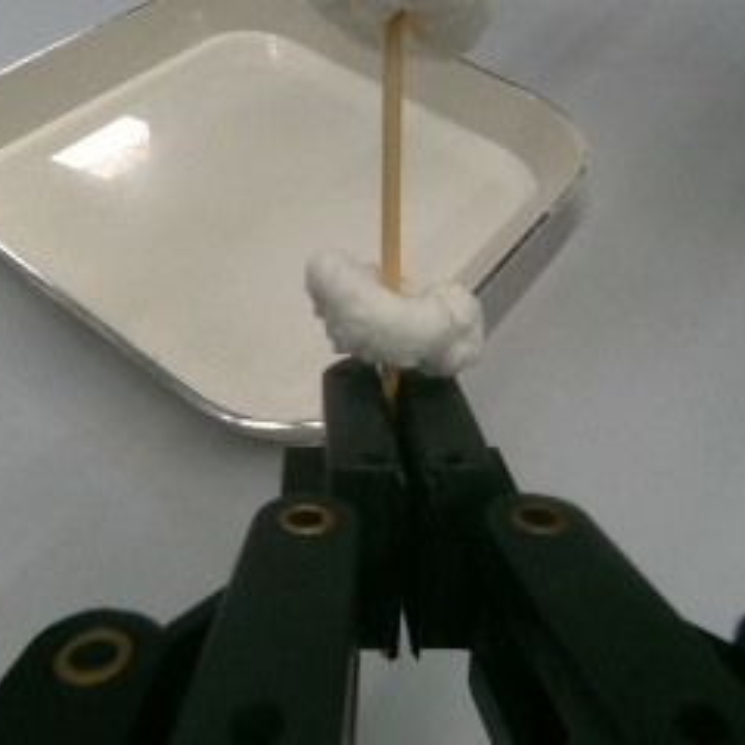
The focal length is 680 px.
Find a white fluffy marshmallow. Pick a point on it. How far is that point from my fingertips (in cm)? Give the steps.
Where the fingertips would meet: pixel (371, 417), depth ≈ 11.4 cm
White fluffy marshmallow: pixel (411, 330), depth ≈ 7.6 cm
Forward = object depth - fingertip depth = 7.6 - 11.4 = -3.8 cm
Right of the fingertips ≈ 0.1 cm
Down from the fingertips ≈ -1.2 cm
Distance = √(forward² + right² + down²) = √((-3.8)² + 0.1² + (-1.2)²) = 4.0 cm
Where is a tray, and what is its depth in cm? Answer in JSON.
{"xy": [150, 162], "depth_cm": 20.3}
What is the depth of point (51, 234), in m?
0.18
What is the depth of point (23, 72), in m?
0.20
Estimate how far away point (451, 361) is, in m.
0.08
